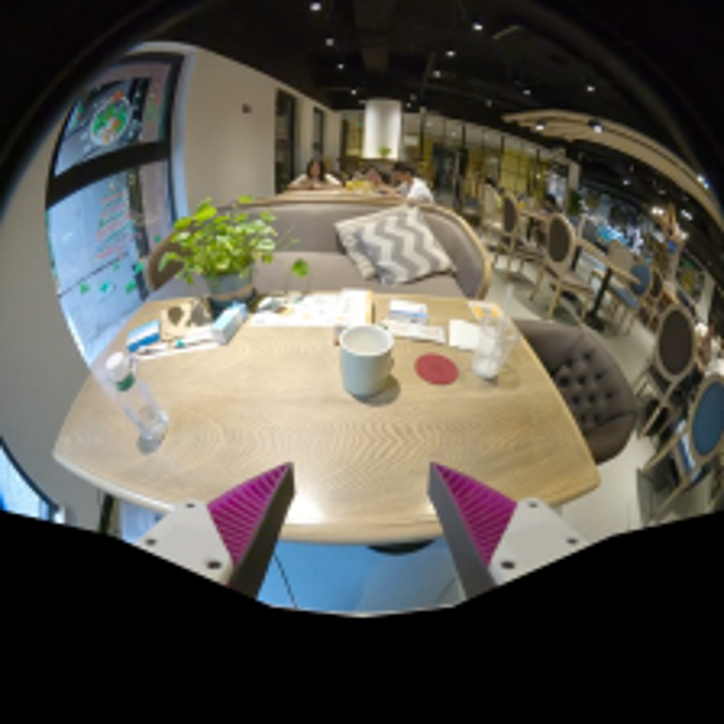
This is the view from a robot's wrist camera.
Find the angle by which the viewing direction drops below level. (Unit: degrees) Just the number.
42
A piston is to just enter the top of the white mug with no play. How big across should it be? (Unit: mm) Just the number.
77
